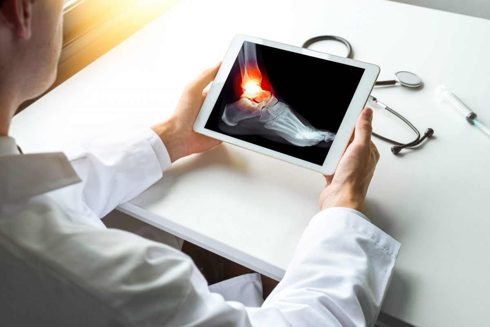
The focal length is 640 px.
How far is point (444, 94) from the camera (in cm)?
99.1
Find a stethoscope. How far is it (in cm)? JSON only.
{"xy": [396, 81], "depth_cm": 102.2}
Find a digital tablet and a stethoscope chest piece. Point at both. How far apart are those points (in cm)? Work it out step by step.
Digital tablet: pixel (286, 102), depth ≈ 90.7 cm
Stethoscope chest piece: pixel (407, 78), depth ≈ 101.8 cm
Offset in the image plane ≈ 20.8 cm
Depth offset = 101.8 − 90.7 = 11.1 cm
Straight-line distance = √(offset in the image plane² + depth offset²) = √(20.8² + 11.1²) = 23.6 cm
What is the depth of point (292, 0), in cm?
121.6
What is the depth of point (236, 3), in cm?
122.8
